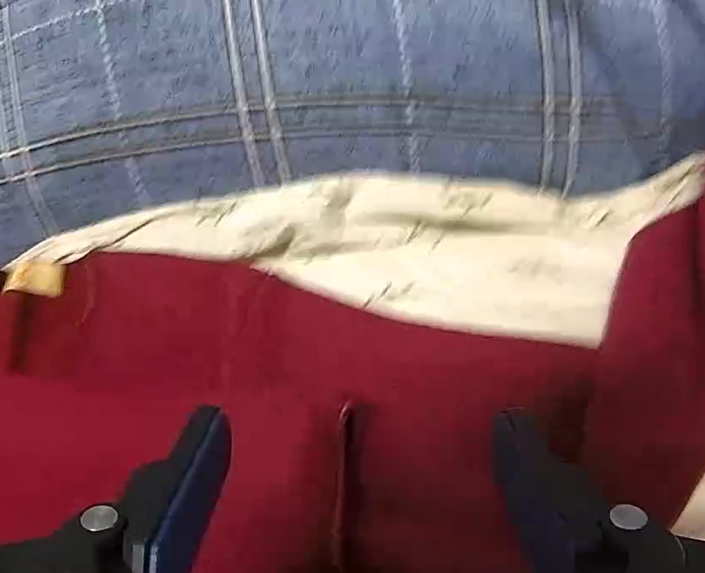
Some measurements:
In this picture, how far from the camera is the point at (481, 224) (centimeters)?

26.1 cm

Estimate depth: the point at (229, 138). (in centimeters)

25.8 cm

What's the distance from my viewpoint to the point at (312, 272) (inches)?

10.4 in

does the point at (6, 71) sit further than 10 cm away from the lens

yep

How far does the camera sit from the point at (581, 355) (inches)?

7.5 in

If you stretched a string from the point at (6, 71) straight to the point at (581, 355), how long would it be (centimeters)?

33.6 cm

